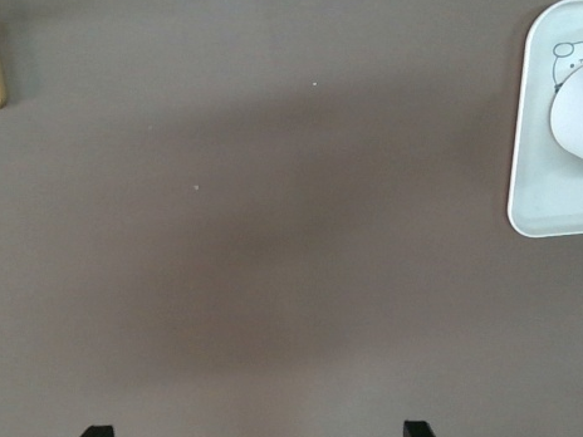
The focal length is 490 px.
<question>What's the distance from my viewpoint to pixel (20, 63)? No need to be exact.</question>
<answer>0.42m</answer>
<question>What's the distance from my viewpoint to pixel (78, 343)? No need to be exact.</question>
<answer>0.53m</answer>
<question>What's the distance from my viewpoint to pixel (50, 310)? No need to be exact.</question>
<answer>0.51m</answer>
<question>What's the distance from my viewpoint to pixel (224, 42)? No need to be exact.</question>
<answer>0.42m</answer>
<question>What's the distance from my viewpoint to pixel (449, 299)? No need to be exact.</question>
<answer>0.53m</answer>
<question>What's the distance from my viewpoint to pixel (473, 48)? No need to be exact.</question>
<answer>0.43m</answer>
